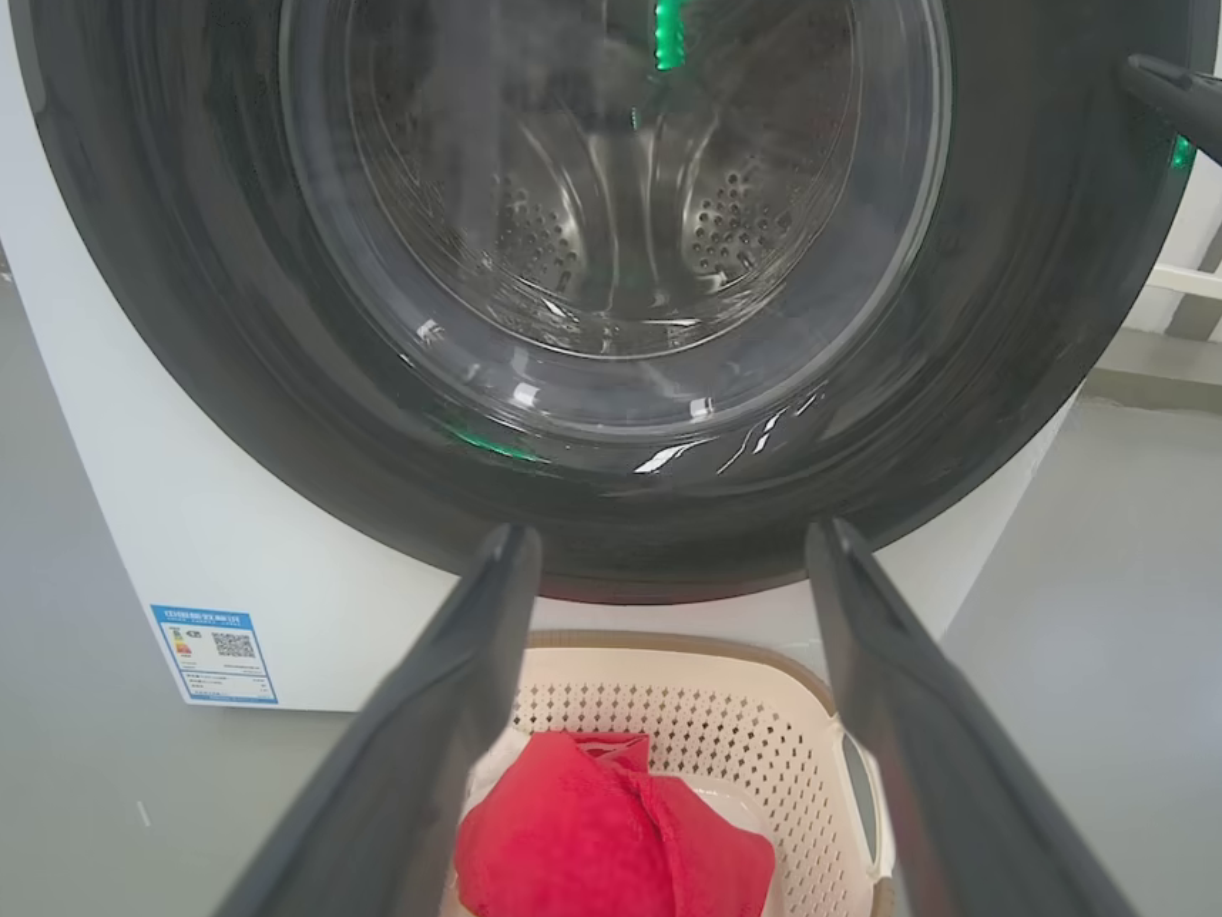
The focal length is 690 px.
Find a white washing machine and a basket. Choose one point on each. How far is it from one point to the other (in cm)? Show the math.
White washing machine: pixel (618, 238), depth ≈ 40.3 cm
Basket: pixel (732, 708), depth ≈ 55.9 cm
Difference in the image plane ≈ 33.4 cm
Depth difference = 55.9 − 40.3 = 15.6 cm
Straight-line distance = √(difference in the image plane² + depth difference²) = √(33.4² + 15.6²) = 36.9 cm
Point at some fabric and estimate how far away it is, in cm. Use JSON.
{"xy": [606, 867], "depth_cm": 42.2}
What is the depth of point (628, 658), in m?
0.536
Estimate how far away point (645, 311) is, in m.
0.424
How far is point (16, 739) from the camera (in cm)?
53.7
